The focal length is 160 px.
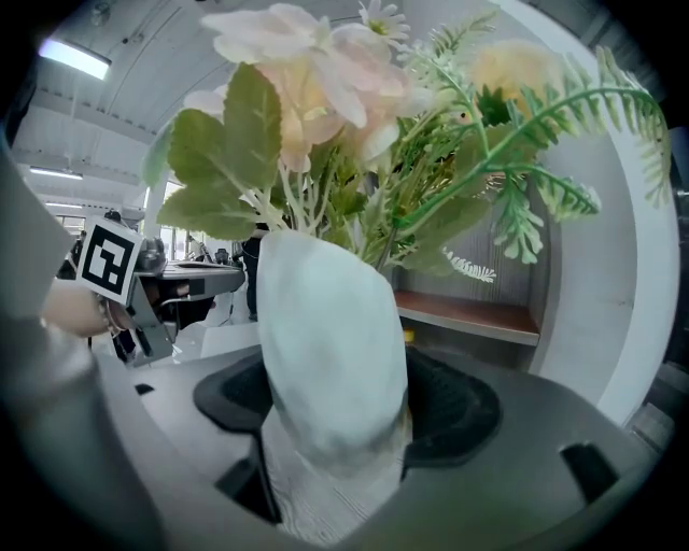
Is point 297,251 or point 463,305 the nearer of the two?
point 297,251

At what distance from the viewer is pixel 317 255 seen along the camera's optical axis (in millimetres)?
56

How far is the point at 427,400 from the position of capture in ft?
0.19

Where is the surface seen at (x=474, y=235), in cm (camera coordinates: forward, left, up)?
(23.0, -21.8, 6.2)

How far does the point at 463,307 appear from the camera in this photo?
19.6 cm

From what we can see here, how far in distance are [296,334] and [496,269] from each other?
11.76 inches

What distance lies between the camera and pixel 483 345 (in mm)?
209

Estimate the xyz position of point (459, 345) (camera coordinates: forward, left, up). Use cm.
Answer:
(24.4, -20.6, -13.5)

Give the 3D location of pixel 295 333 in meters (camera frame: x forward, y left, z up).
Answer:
(0.055, 0.018, -0.022)

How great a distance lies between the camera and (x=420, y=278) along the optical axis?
315 millimetres

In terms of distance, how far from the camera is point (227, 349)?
1.664 feet

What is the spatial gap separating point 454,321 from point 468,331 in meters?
0.02

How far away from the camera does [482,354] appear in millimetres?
209

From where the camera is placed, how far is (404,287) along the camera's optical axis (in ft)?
1.12

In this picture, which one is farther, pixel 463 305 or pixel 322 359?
pixel 463 305

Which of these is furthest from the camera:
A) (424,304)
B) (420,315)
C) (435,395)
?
(424,304)

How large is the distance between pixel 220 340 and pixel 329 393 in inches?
30.43

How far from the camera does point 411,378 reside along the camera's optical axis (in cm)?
6.7

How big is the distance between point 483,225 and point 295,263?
303 mm

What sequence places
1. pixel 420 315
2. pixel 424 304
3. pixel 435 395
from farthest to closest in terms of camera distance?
pixel 424 304 > pixel 420 315 > pixel 435 395

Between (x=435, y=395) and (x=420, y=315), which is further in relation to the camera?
(x=420, y=315)

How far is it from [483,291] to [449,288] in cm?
6.1
